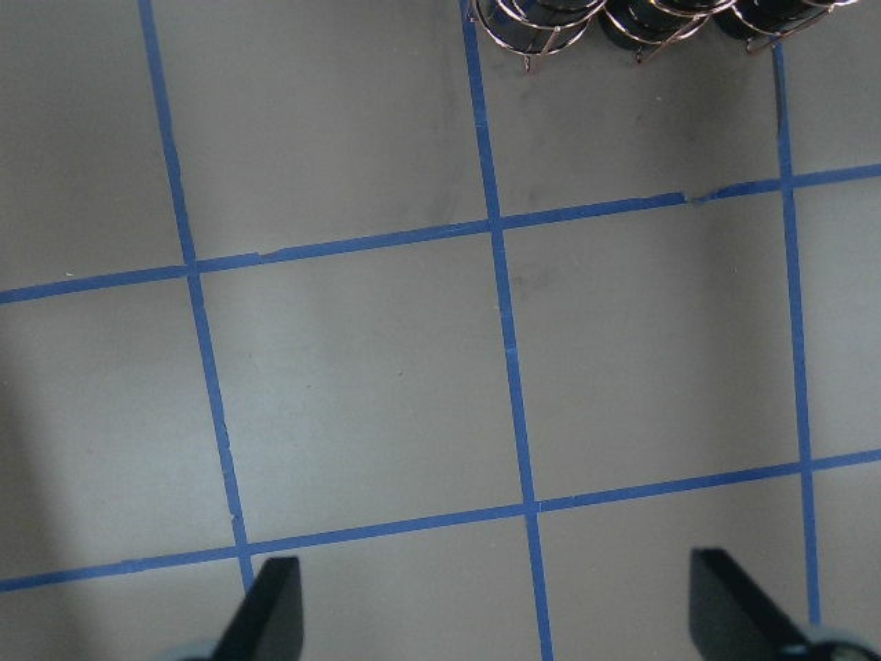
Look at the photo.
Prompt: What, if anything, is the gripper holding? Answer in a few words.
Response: Nothing; it's empty.

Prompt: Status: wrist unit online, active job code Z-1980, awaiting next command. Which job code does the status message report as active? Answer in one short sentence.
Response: The active job code is Z-1980.

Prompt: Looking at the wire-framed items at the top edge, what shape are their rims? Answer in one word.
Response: Round

Prompt: how far left or right do the fingers have to go to be in line with the basket seen at (649, 21)
A rough figure will do.
Response: Right 13 cm.

Prompt: how far in front of the tool tip is the basket seen at (649, 21), along the approach
A rough figure will do.
Response: 29 cm.

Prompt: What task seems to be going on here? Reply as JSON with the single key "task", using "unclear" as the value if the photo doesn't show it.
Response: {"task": "unclear"}

